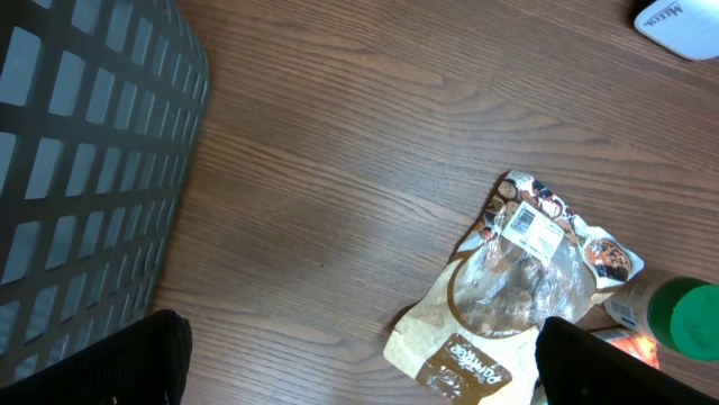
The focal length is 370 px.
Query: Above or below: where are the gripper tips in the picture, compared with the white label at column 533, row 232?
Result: Below.
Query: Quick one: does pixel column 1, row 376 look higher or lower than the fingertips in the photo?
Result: Lower.
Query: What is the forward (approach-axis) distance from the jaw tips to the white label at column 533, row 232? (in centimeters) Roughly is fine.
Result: 23 centimetres.
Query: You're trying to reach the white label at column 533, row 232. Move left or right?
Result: Right.
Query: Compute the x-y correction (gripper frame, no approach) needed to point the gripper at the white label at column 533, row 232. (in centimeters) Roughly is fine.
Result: Right 16 centimetres, then down 10 centimetres.
